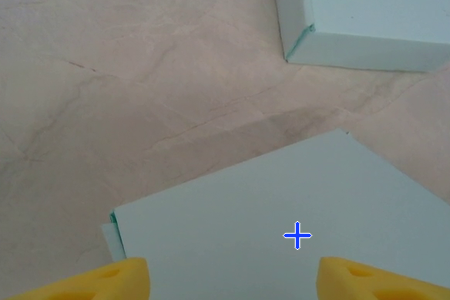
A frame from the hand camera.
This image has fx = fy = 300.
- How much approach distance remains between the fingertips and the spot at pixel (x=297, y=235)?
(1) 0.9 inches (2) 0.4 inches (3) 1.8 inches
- (3) 1.8 inches
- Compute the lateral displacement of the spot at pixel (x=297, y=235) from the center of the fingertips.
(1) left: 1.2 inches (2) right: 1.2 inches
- (2) right: 1.2 inches
